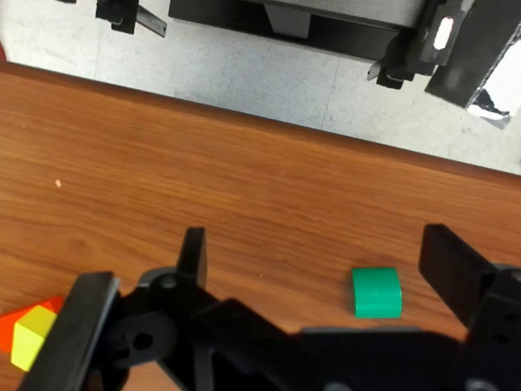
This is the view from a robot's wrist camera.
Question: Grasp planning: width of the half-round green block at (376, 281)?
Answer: approximately 31 millimetres

